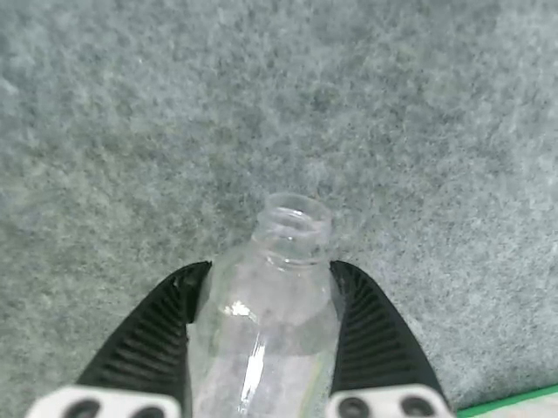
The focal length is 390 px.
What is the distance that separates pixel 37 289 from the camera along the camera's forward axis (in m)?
0.129

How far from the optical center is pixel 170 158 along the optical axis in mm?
125

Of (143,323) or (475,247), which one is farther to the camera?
(475,247)

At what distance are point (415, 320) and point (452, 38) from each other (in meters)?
0.109

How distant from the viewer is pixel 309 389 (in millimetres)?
153

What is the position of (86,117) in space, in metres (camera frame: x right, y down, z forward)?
(-0.055, -0.026, 0.116)

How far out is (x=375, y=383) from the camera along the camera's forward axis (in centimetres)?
8.3

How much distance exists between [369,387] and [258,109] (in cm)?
8.5

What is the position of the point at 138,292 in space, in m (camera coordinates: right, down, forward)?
(-0.047, 0.029, 0.137)

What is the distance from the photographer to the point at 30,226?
0.402 ft

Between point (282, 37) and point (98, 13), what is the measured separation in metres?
0.052

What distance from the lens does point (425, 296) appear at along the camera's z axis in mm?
163

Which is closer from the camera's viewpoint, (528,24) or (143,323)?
(143,323)

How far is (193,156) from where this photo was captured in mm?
126

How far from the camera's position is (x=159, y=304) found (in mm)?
105

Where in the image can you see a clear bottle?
[279, 305]

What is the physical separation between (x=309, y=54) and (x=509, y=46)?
71mm

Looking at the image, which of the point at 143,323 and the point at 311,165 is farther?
the point at 311,165
